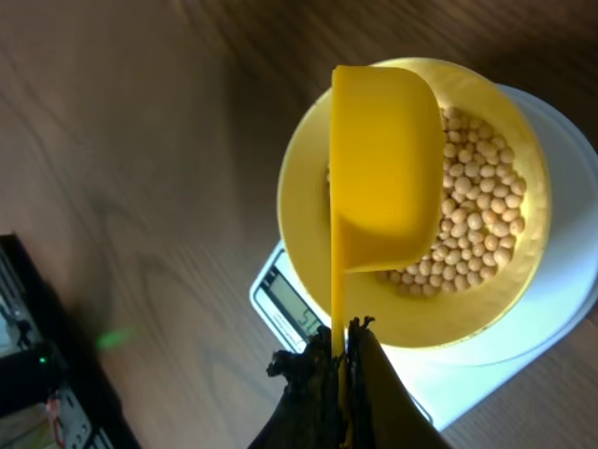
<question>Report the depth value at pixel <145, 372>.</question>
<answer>Approximately 42.1 cm</answer>
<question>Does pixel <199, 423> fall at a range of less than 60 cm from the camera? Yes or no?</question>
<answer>Yes</answer>
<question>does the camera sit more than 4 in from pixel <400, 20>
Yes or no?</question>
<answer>Yes</answer>
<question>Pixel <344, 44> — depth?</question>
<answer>Approximately 26.0 cm</answer>
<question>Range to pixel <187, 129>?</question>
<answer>Approximately 35.3 cm</answer>
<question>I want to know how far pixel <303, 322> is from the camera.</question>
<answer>Approximately 27.8 cm</answer>
